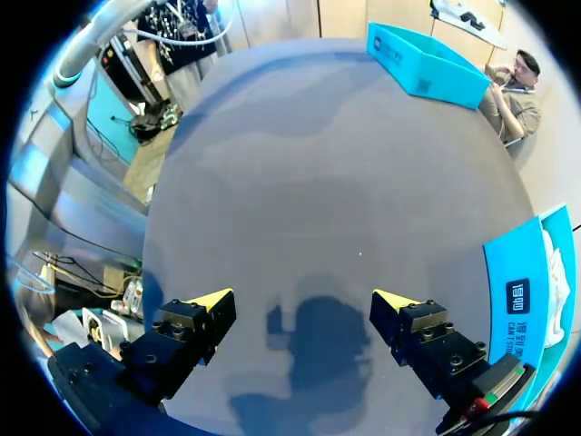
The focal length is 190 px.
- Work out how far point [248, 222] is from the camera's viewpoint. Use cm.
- Somewhere near 28cm.
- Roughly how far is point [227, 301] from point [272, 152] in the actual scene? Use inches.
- Estimated: 11in.
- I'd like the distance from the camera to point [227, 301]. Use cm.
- Approximately 9cm.
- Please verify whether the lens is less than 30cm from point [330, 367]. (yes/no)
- yes
